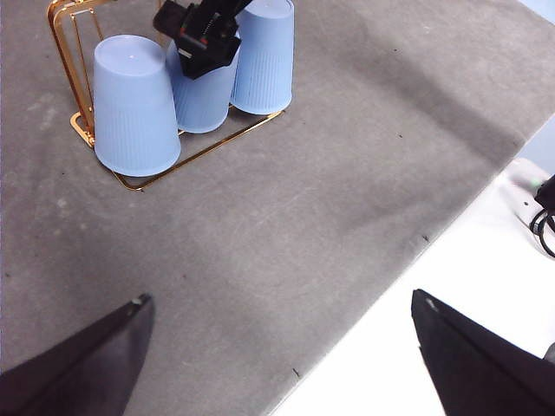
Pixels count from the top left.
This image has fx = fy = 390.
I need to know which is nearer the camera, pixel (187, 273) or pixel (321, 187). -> pixel (187, 273)
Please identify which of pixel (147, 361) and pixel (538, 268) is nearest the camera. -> pixel (147, 361)
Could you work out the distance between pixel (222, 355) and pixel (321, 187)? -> 0.225 m
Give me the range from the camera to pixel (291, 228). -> 0.445 m
